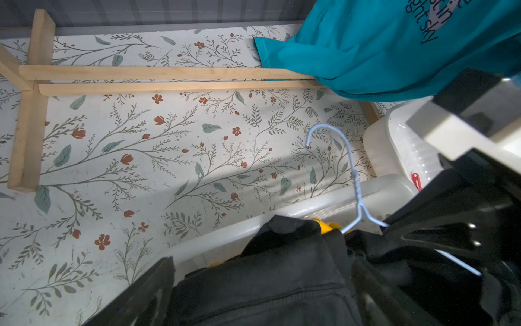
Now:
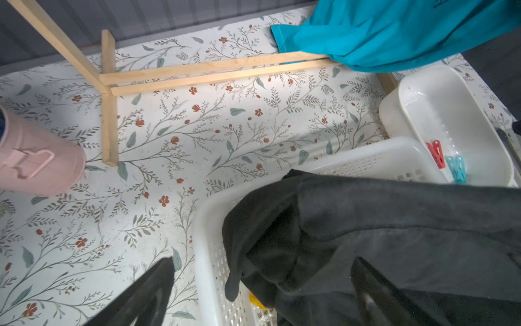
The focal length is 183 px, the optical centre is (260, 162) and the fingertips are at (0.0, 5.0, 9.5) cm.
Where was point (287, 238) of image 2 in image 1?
out of view
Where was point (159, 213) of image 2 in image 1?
[94, 260]
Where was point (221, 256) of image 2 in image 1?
out of view
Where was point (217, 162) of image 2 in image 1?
[181, 190]
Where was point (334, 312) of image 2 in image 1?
out of view
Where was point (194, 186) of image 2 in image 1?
[148, 221]
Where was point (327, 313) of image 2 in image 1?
out of view
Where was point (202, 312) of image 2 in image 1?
out of view
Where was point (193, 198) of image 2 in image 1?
[145, 237]
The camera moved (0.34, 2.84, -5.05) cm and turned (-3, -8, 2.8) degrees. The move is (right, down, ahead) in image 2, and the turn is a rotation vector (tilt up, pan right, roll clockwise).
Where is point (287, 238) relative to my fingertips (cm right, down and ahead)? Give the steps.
Same point in image 1: out of view, so can't triangulate
Estimated depth ≈ 14.0 cm
Right of the camera ≈ 2.1 cm
Down from the camera ≈ 5.4 cm
From the fingertips = (right, down, depth) - fingertips = (2.1, 5.4, 14.0) - (0.0, 5.0, 9.5) = (2.1, 0.4, 4.5) cm
Is that point where the fingertips would close? no
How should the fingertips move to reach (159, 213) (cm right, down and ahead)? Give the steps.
Same point in image 1: (94, 260)
Lens distortion: small
Without the rotation = (94, 260) rotated by (3, 8, -2.8) degrees = (143, 245)
Shift in y = 245 - 213 = 32 px
Pixels from centre = 245 - 162 = 83 px
Depth = (focal length × move down - pixels from centre × move ahead) / shift = (183 × 2.84 - 83 × (-5.05)) / 32 = (519.72 - (-419.15)) / 32 = 938.87 / 32 = 29.3 cm
Right of the camera ≈ -16.1 cm
Down from the camera ≈ 7.6 cm
From the fingertips = (right, down, depth) - fingertips = (-16.1, 7.6, 29.3) - (0.0, 5.0, 9.5) = (-16.1, 2.6, 19.8) cm
Is that point where the fingertips would close? no
